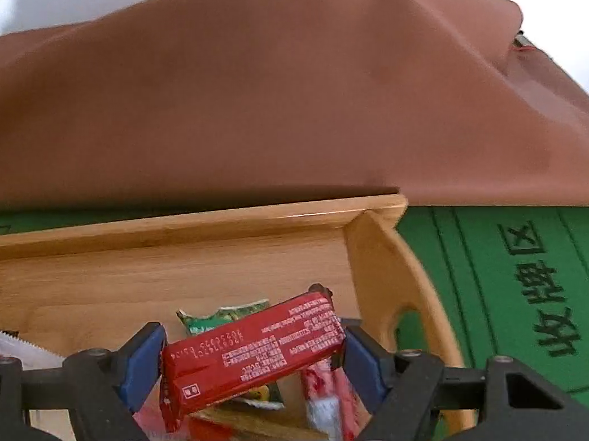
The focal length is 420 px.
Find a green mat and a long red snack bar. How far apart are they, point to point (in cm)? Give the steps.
Green mat: pixel (542, 289), depth ≈ 22.8 cm
Long red snack bar: pixel (254, 359), depth ≈ 12.7 cm
Offset across the image ≈ 19.0 cm
Depth offset = 22.8 - 12.7 = 10.1 cm
Straight-line distance = √(offset across the image² + depth offset²) = √(19.0² + 10.1²) = 21.5 cm
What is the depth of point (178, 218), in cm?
27.3
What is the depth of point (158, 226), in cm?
27.1
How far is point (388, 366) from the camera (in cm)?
9.6
